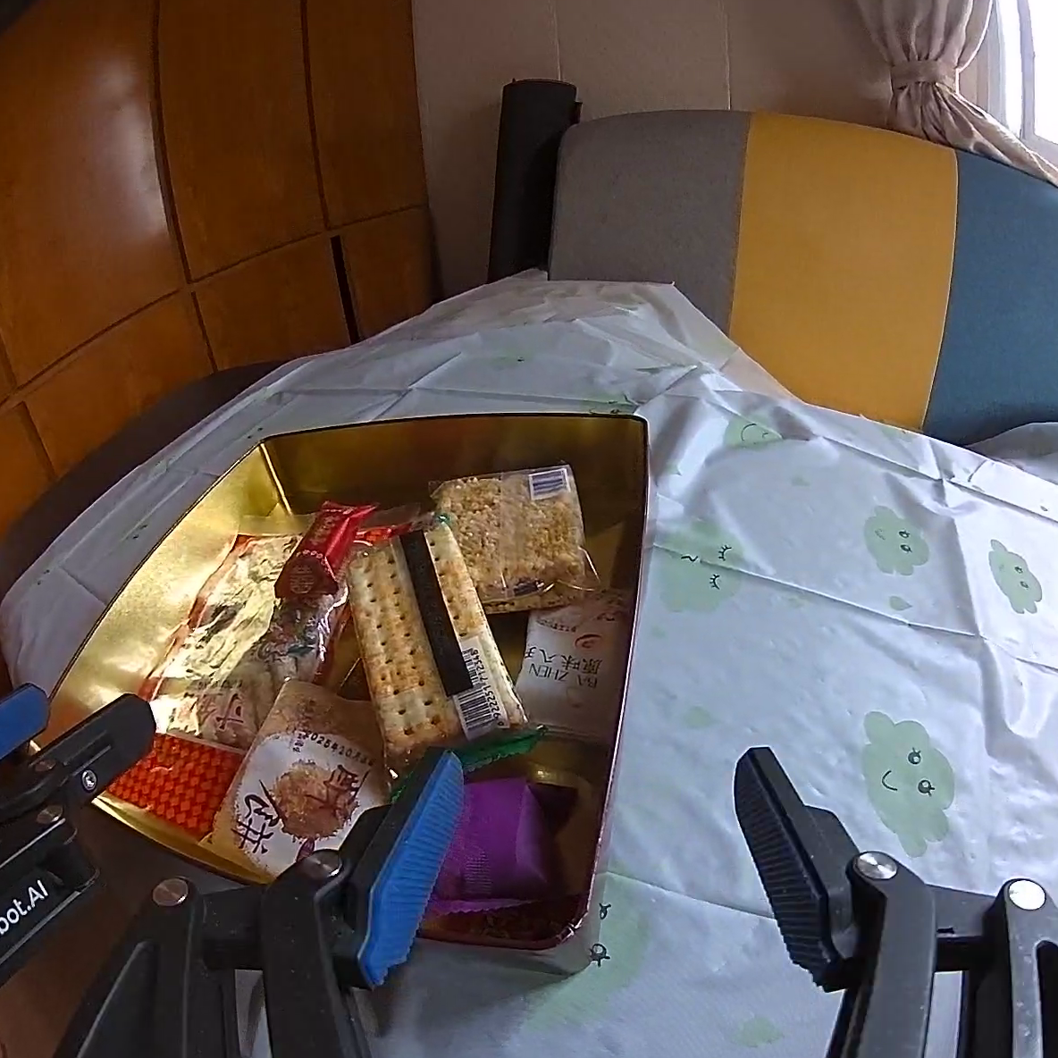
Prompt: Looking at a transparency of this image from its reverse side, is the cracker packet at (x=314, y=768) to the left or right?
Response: right

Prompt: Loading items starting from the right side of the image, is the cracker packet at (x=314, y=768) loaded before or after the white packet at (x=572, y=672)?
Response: after

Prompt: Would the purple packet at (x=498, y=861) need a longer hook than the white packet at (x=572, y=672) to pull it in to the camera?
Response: no

